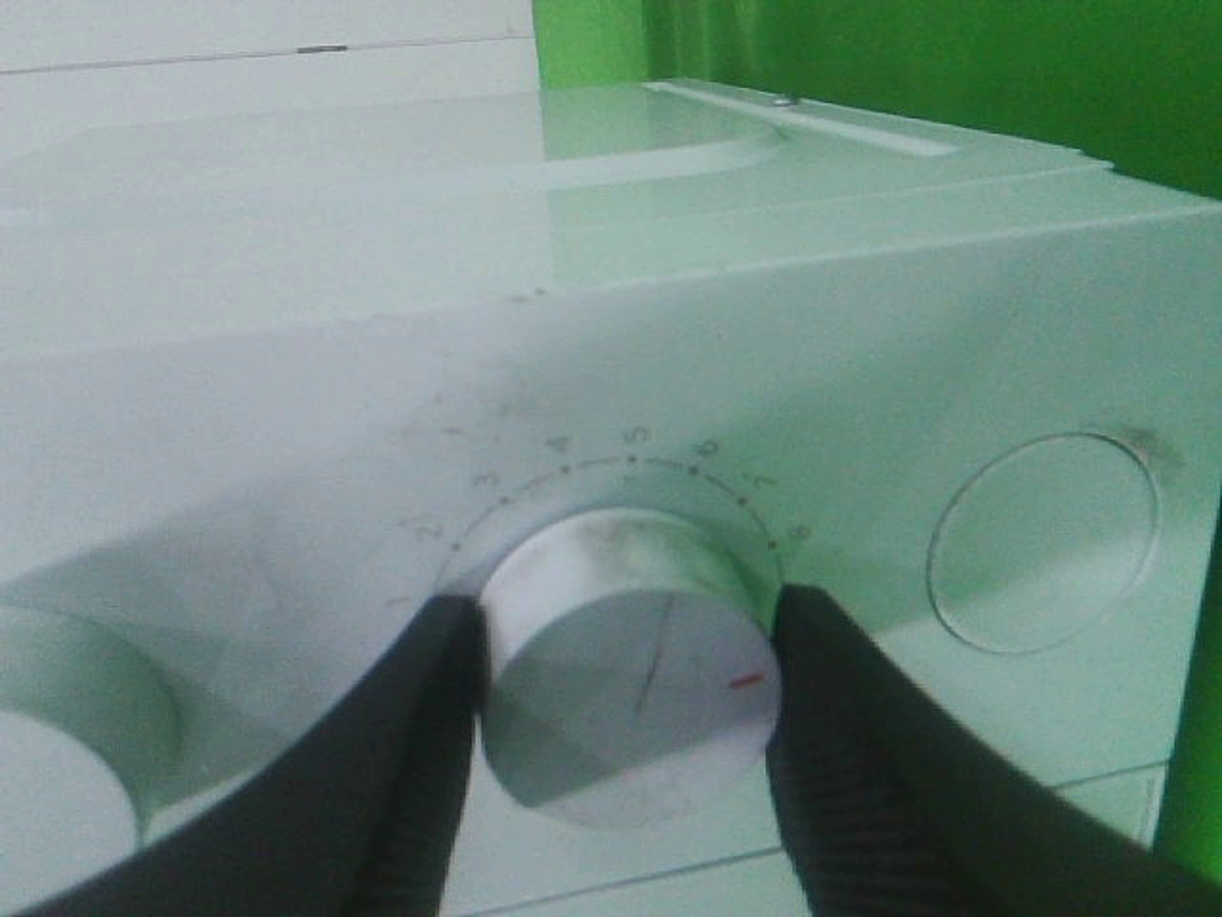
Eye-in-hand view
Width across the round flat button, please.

My estimate is 35 millimetres.

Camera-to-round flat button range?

The round flat button sits about 135 millimetres away.

